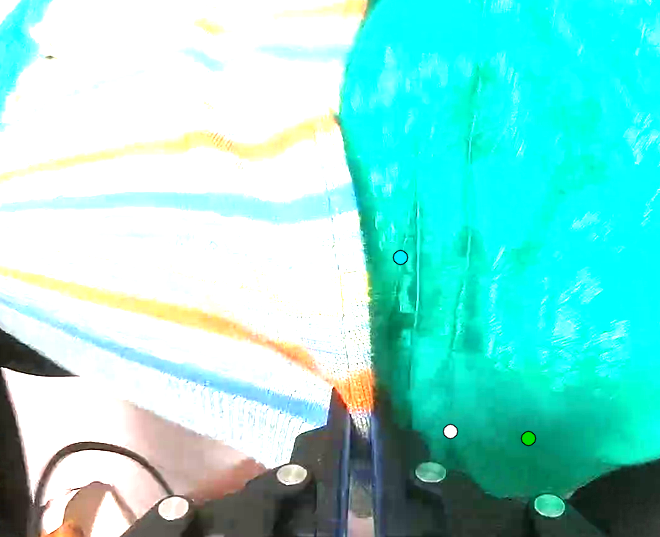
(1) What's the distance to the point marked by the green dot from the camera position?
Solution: approx. 4.4 inches
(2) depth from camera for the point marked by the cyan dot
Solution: approx. 5.3 inches
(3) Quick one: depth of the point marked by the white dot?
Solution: approx. 4.6 inches
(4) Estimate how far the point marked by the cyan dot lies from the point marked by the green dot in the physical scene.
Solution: approx. 3.2 inches
